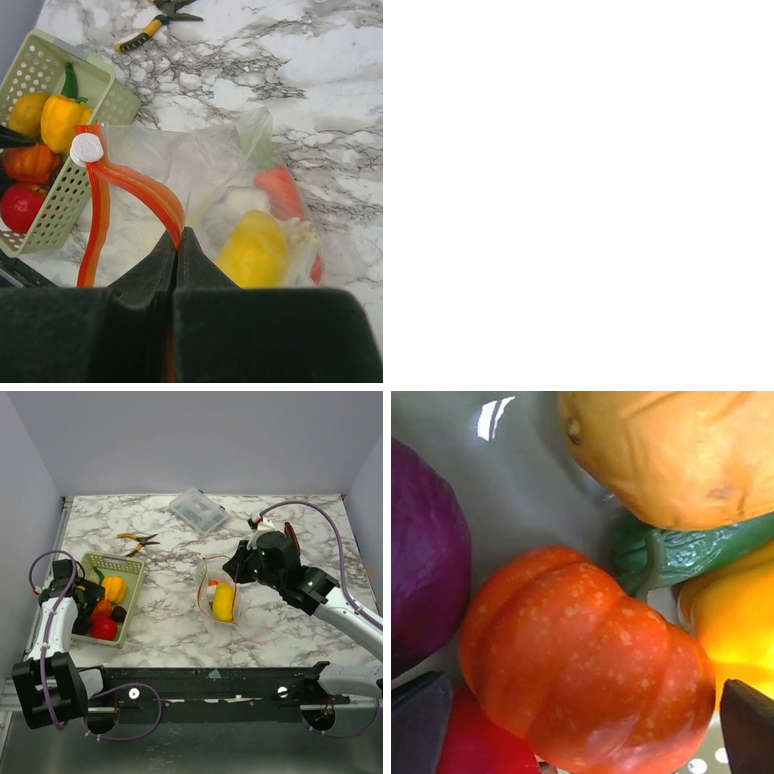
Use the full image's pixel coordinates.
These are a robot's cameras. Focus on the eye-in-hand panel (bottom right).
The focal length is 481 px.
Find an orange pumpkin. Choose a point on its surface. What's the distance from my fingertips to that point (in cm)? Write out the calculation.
Where the fingertips would meet: pixel (580, 691), depth ≈ 14.9 cm
Orange pumpkin: pixel (586, 680), depth ≈ 12.0 cm
Ahead = object depth − fingertip depth = 12.0 − 14.9 = -2.9 cm
Right of the fingertips ≈ 0.3 cm
Down from the fingertips ≈ -0.6 cm
Distance = √(ahead² + right² + down²) = √((-2.9)² + 0.3² + (-0.6)²) = 3.0 cm
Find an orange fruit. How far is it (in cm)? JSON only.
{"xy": [721, 417], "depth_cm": 11.0}
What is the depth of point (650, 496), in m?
0.123
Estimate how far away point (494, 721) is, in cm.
13.7
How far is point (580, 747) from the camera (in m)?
0.124
